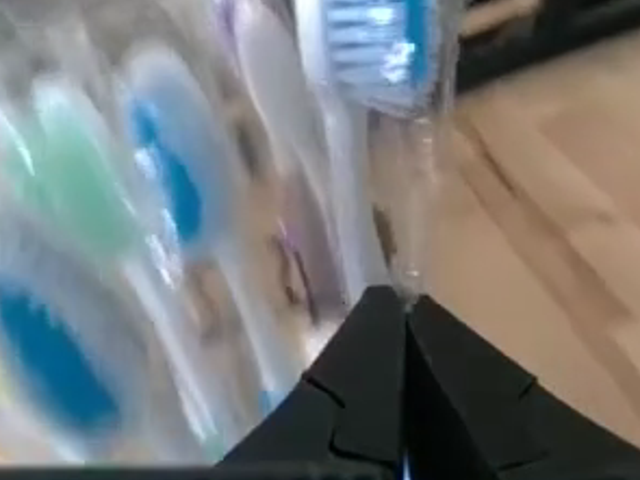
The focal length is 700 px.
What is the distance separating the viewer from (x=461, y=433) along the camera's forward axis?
0.229ft

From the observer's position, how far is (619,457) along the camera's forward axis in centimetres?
6.1

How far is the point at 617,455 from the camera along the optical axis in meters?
0.06

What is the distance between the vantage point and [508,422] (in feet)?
0.22

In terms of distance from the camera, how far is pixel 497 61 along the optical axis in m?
0.58
